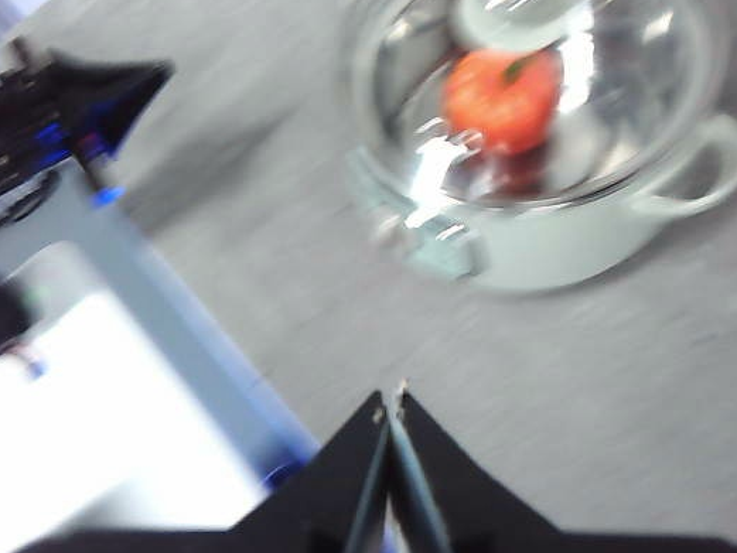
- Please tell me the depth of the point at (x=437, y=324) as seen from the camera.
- 0.496 metres
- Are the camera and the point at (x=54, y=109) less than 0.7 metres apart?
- yep
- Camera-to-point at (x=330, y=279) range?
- 0.534 metres
